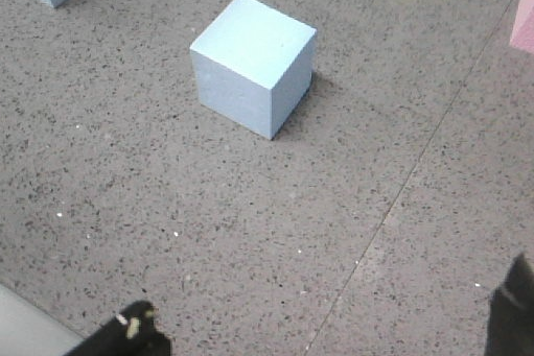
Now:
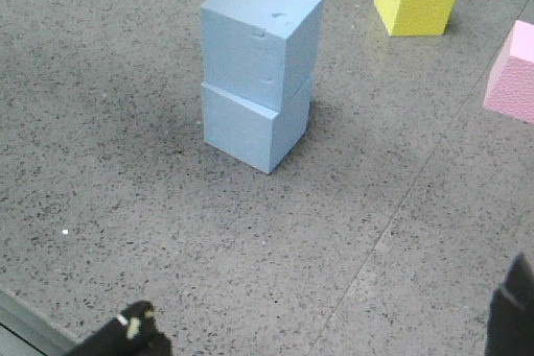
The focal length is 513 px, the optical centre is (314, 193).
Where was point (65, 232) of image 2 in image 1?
[59, 215]
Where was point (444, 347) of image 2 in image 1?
[453, 329]
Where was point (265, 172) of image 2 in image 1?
[267, 138]
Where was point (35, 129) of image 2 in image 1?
[17, 96]
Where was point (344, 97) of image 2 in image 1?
[353, 40]
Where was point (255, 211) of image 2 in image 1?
[257, 184]
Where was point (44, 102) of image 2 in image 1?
[24, 61]
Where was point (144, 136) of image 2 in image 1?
[135, 98]
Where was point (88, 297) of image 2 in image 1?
[88, 286]
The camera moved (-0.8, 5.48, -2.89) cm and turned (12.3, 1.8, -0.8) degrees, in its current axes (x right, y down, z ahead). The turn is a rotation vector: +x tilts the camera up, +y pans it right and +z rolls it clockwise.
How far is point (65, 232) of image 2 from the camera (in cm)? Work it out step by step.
In image 1: (59, 215)
Lens distortion: small
Corrected for the turn = (59, 215) rotated by (-12.3, -1.8, 0.8) degrees = (29, 326)
Parallax in y = 326 - 232 = 94 px
Pixels from centre = 326 - 193 = 133 px
Depth = (focal length * move down - pixels from centre * move ahead) / parallax = (513 * 5.48 - 133 * (-2.89)) / 94 = (2811.24 - (-384.37)) / 94 = 3195.61 / 94 = 34.0 cm
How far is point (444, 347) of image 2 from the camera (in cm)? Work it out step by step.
In image 1: (453, 329)
Lens distortion: small
Corrected for the turn = (453, 329) rotated by (-12.3, -1.8, 0.8) degrees = (444, 456)
Parallax in y = 456 - 347 = 109 px
Pixels from centre = 456 - 193 = 263 px
Depth = (focal length * move down - pixels from centre * move ahead) / parallax = (513 * 5.48 - 263 * (-2.89)) / 109 = (2811.24 - (-760.07)) / 109 = 3571.31 / 109 = 32.8 cm
